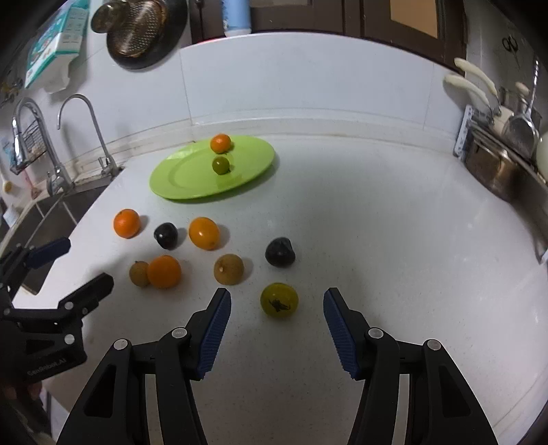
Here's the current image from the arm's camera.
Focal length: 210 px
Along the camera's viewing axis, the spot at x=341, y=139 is 17 in out.
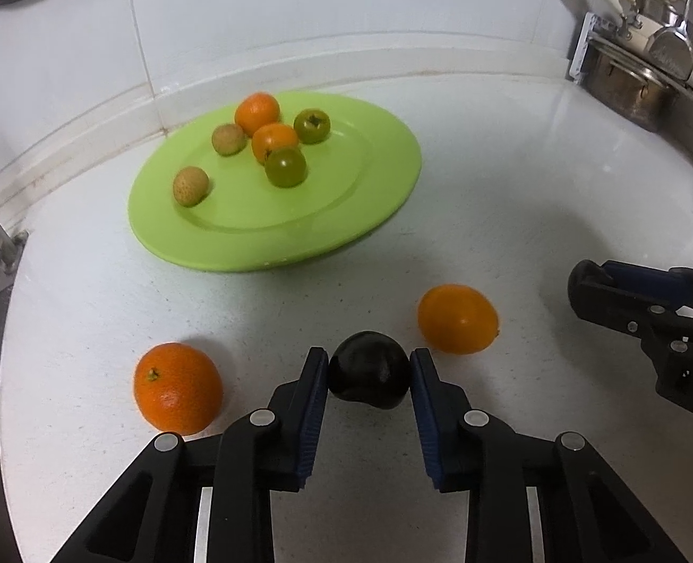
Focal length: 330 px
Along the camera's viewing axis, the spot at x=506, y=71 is 16 in out.
